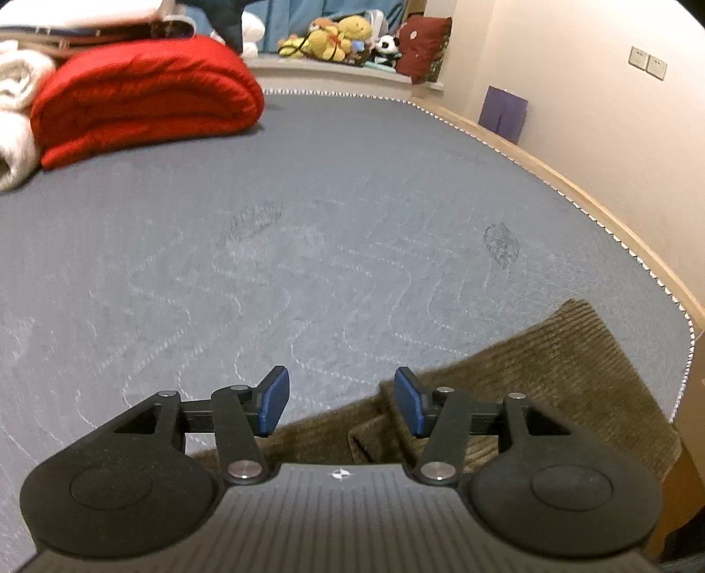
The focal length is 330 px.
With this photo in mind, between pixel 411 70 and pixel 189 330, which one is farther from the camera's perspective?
pixel 411 70

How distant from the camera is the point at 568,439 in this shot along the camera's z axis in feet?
0.21

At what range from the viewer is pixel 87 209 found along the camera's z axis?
37.8 cm

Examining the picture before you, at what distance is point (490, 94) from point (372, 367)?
1.52 metres

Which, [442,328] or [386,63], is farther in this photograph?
[386,63]

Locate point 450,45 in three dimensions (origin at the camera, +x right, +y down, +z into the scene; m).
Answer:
(0.522, -1.244, 1.213)

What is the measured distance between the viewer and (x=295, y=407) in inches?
9.27

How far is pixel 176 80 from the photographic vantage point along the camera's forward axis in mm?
499

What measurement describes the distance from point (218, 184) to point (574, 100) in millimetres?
1490

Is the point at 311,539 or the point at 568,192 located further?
the point at 568,192

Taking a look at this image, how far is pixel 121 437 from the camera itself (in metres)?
0.06

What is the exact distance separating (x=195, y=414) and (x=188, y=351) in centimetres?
18.4

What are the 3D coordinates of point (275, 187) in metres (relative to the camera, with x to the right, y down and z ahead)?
(-0.111, -0.176, 0.496)

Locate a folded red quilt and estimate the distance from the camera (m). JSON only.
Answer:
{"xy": [146, 97], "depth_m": 0.499}

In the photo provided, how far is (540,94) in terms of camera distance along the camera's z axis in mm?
1132

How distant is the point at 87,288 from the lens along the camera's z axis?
0.27m

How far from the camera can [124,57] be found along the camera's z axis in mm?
399

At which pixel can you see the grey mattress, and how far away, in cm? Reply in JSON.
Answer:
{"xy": [308, 246], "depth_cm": 39.0}

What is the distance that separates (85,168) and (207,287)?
0.50 m
